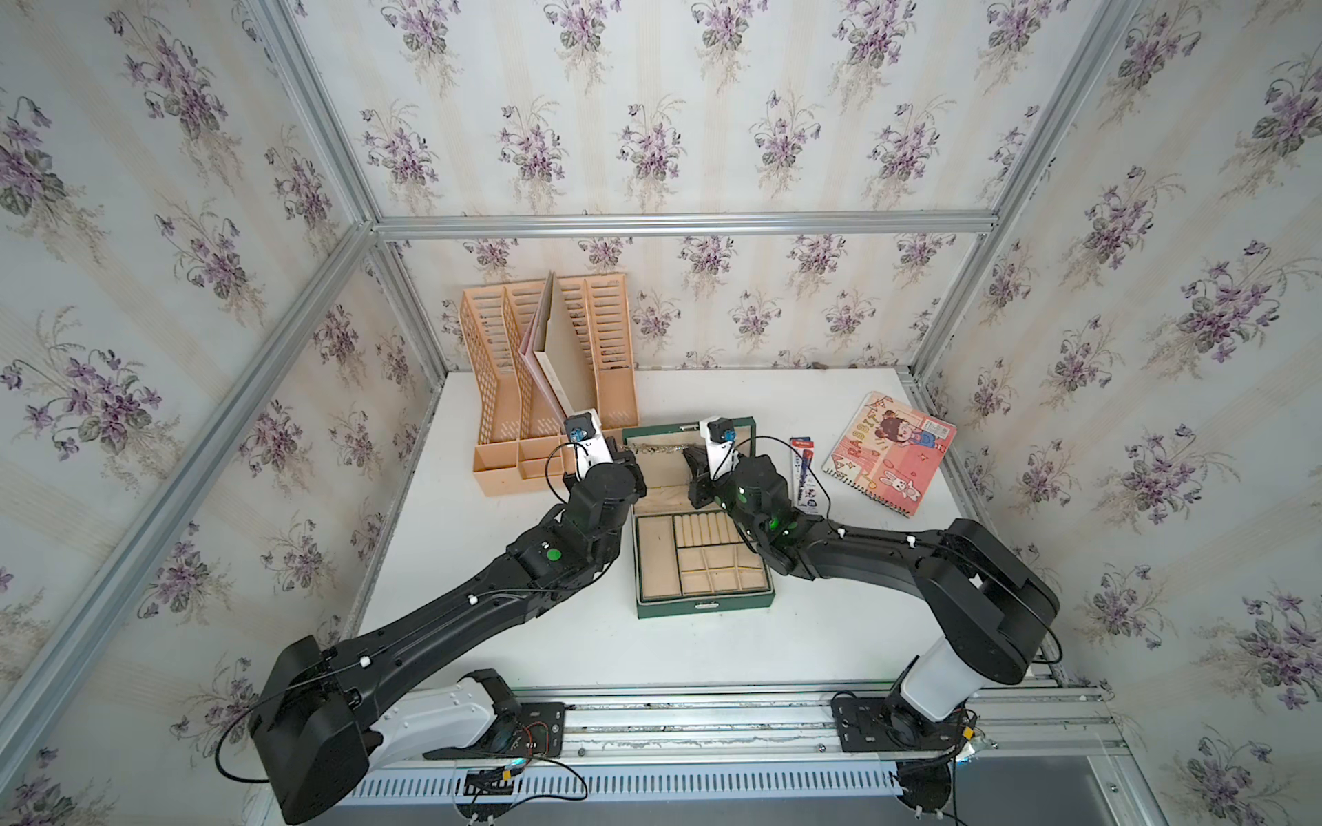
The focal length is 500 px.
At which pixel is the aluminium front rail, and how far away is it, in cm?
(643, 725), 76.2 cm
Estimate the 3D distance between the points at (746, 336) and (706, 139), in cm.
45.7
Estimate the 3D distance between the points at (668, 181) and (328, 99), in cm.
56.5
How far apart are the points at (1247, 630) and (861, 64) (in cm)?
92.1
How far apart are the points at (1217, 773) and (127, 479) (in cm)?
132.3
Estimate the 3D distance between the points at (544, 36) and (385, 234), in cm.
46.2
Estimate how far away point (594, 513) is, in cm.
53.7
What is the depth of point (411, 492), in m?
1.019
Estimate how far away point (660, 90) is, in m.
0.824
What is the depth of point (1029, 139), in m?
0.871
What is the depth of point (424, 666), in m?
0.448
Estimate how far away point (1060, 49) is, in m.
0.778
